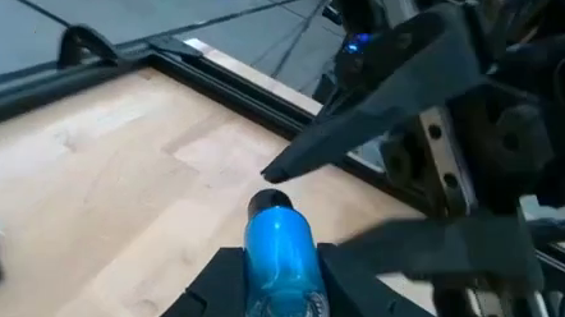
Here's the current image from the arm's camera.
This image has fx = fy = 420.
[request] So how far away from us is the dark cap at (274, 203) in this picture?
(A) 11.0 cm
(B) 15.8 cm
[reply] A
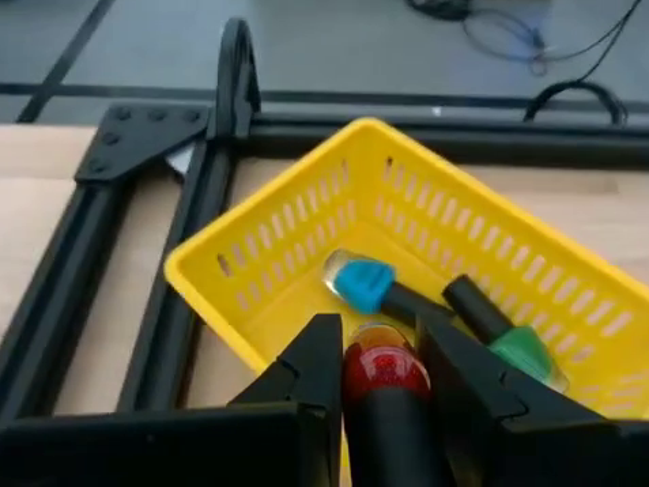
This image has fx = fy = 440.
[request] So how far away from us is the red nail polish bottle at (381, 366) in this picture?
(A) 8.1 cm
(B) 17.1 cm
(C) 36.3 cm
[reply] A
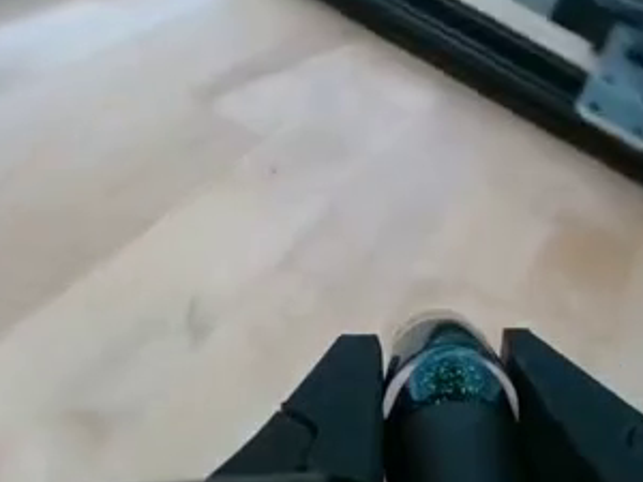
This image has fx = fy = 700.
[request] So how far away from us is the surface at (176, 99) in this picture?
(A) 55.0 cm
(B) 33.5 cm
[reply] B
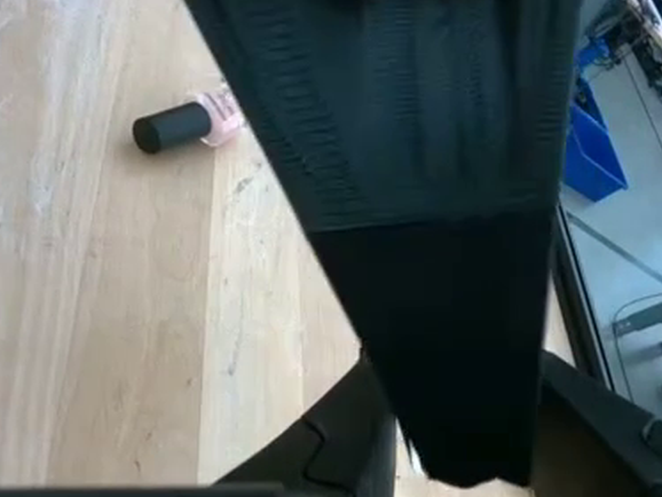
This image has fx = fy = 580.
[request] So how far away from us is the pink bottle at (185, 121) in this picture?
(A) 16.6 cm
(B) 25.5 cm
[reply] B
